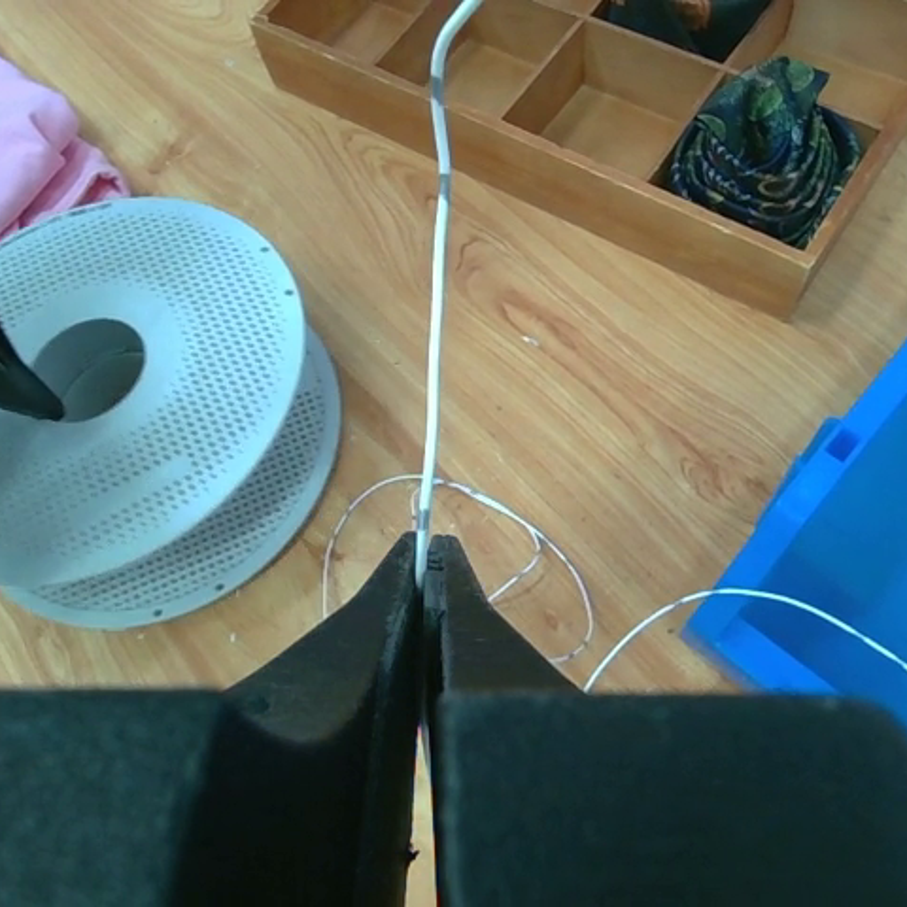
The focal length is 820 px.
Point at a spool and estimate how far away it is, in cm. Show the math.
Location: (121, 509)
Edges: (5, 594), (248, 227)
Size in pixels = √((248 − 5)² + (594 − 227)²) = 440 px
Real size ≈ 19.4 cm
Depth = focal length × real size / size in pixels = 820 × 19.4 / 440 = 36.2 cm
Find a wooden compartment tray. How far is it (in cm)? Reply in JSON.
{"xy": [579, 95], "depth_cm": 47.5}
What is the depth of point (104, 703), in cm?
3.3
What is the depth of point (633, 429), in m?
0.39
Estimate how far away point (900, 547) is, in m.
0.35
